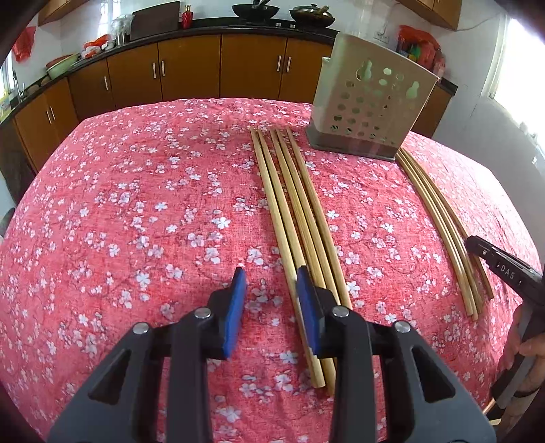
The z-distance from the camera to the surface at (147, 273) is 12.5 centimeters.
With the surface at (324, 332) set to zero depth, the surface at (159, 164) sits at 12.3 centimeters.
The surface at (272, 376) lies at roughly 9.7 centimeters from the camera.
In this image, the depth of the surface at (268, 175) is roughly 19.3 centimeters.
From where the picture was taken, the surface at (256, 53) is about 92.9 centimeters away.
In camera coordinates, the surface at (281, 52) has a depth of 94.1 centimeters.
